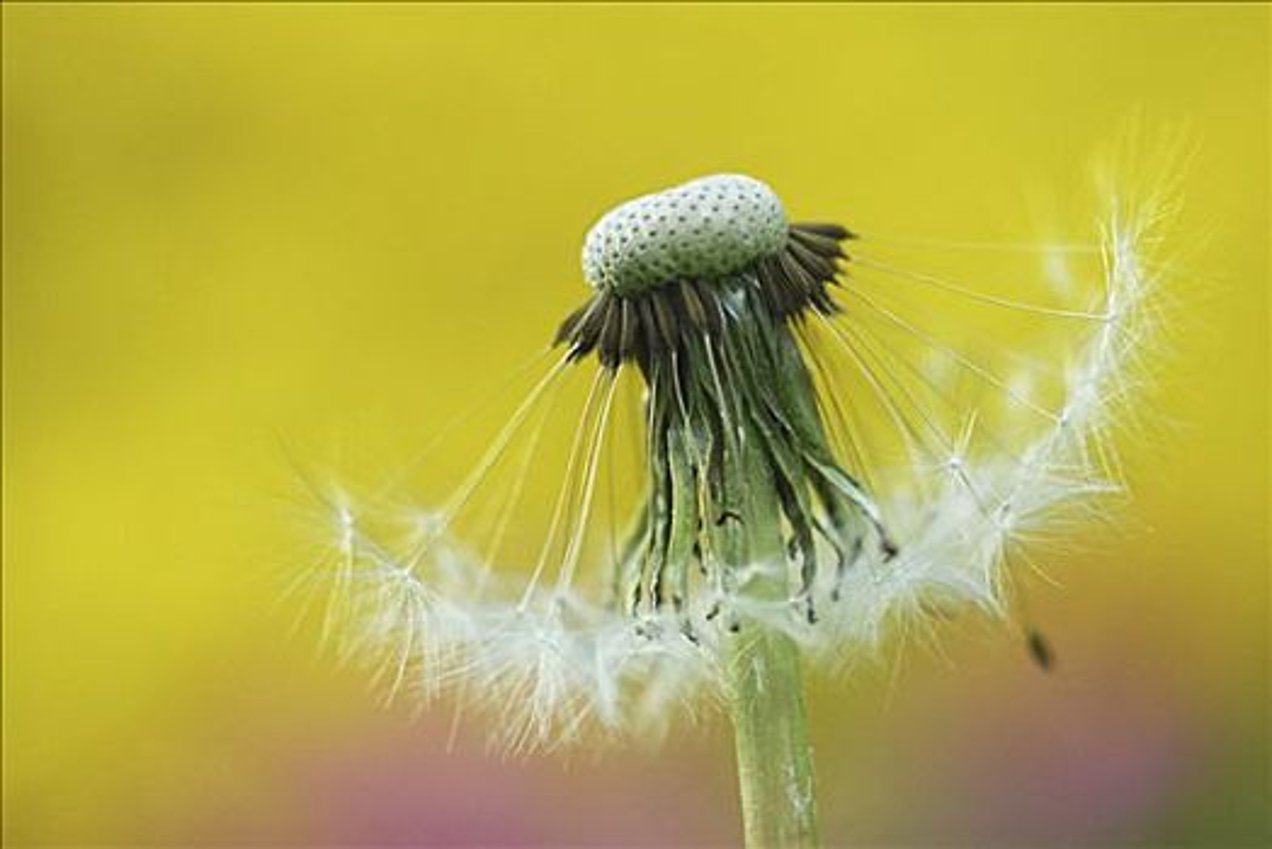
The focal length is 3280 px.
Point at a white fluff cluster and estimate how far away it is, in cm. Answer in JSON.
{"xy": [678, 670], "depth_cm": 14.9}
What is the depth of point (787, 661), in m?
0.13
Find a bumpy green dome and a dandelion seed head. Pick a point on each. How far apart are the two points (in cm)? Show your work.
Bumpy green dome: pixel (685, 234), depth ~ 13.2 cm
Dandelion seed head: pixel (831, 525), depth ~ 13.7 cm
Offset in the image plane ~ 1.3 cm
Depth offset = 13.7 - 13.2 = 0.5 cm
Straight-line distance = sqrt(offset in the image plane**2 + depth offset**2) = sqrt(1.3**2 + 0.5**2) = 1.4 cm
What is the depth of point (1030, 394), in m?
0.15
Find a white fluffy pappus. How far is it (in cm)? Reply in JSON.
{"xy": [889, 408], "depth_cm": 14.5}
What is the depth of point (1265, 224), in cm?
19.1
